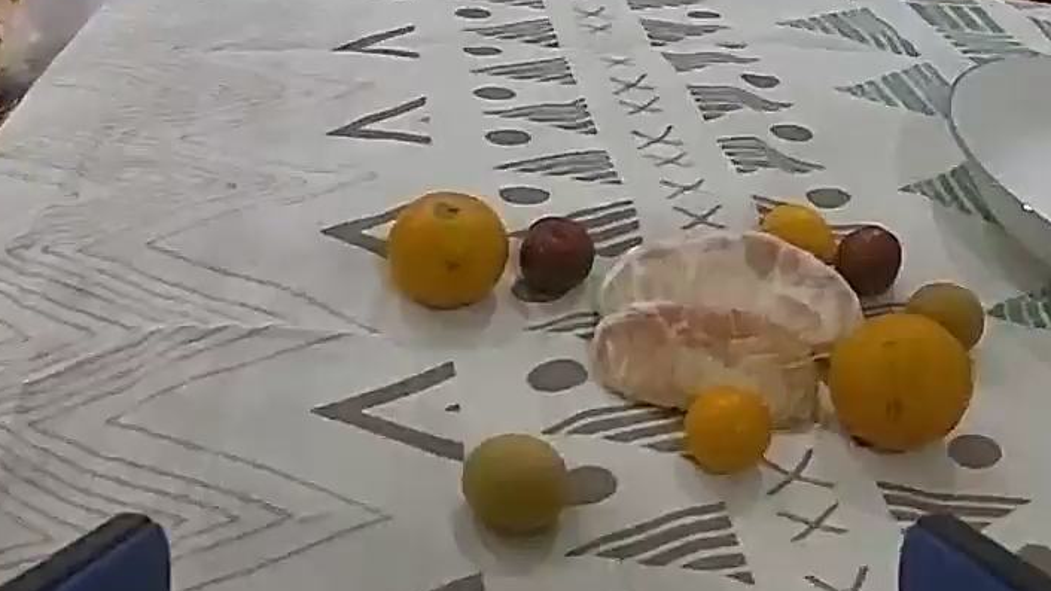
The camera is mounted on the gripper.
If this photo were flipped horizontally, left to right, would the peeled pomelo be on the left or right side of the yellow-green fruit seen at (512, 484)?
Left.

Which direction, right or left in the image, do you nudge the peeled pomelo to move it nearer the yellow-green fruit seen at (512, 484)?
Left.

